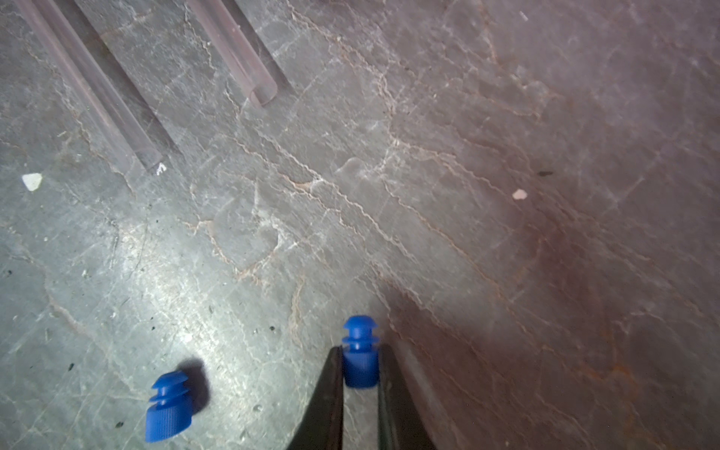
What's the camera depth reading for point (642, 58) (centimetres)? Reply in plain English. Close to 14.5 cm.
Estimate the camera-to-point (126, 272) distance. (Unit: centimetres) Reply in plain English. The depth is 11.8 cm.
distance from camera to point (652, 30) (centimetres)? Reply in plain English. That's 14.8 cm.
